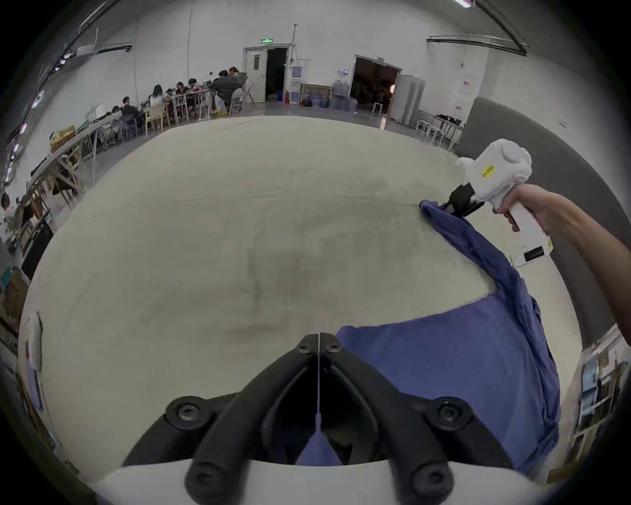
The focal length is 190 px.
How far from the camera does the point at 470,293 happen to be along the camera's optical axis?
0.23 m

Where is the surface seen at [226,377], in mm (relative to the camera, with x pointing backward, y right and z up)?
(-139, -85, -118)

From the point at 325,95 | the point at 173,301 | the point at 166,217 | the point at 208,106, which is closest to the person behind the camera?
the point at 173,301

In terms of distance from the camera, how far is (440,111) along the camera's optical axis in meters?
4.73

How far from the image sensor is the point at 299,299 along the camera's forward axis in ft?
0.67

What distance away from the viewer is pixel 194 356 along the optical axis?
14.5cm

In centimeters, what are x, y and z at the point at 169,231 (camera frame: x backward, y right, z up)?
(-24.3, -23.7, 3.4)

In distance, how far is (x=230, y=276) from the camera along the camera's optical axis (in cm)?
21.0

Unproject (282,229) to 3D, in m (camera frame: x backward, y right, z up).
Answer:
(-0.270, -0.049, 0.035)

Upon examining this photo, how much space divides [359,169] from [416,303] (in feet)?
1.19

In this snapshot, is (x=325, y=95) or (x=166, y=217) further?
(x=325, y=95)

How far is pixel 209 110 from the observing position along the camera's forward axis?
307.9 cm

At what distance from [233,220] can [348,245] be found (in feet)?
0.59

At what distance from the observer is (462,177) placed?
617 mm

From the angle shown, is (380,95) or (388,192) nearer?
(388,192)

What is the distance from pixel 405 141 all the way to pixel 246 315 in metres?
1.05

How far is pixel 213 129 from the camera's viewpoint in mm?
640

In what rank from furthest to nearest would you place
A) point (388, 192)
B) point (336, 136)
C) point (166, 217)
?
1. point (336, 136)
2. point (388, 192)
3. point (166, 217)

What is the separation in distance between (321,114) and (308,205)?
192.94 inches

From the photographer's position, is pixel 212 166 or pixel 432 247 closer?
pixel 432 247

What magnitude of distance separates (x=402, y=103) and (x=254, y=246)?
6909 mm

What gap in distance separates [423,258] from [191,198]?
430 millimetres

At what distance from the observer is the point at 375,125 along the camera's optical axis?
3.78 metres
